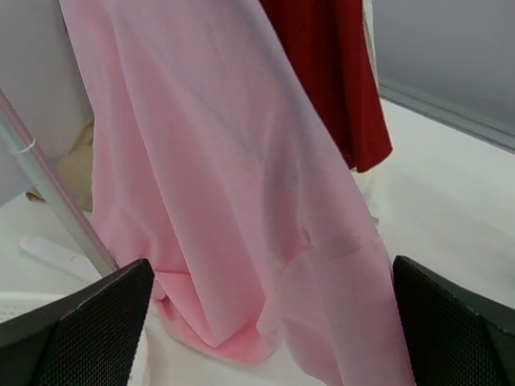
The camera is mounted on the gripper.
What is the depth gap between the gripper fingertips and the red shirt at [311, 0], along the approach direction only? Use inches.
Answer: In the gripper's forward direction, the gap from the tips to the red shirt measures 11.1 in.
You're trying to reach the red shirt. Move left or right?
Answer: The side of the gripper that the red shirt is on is the right.
